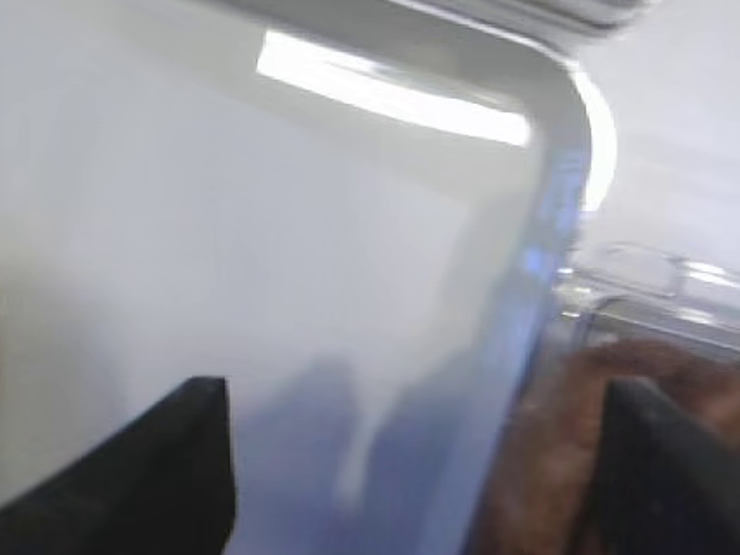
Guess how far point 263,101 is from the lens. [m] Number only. 0.235
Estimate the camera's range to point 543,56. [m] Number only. 0.207
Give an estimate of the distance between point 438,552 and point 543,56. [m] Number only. 0.138
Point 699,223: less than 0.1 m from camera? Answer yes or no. no
